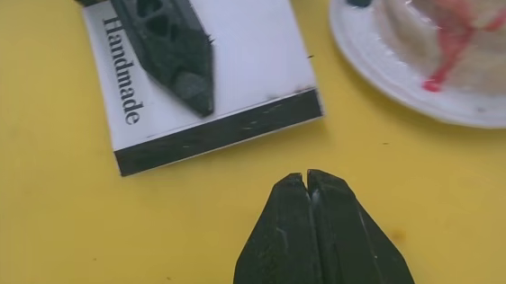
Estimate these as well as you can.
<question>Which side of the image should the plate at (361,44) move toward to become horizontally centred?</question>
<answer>left</answer>
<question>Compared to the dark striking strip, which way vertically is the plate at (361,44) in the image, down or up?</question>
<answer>up</answer>
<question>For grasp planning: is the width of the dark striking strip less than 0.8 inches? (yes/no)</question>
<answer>yes</answer>
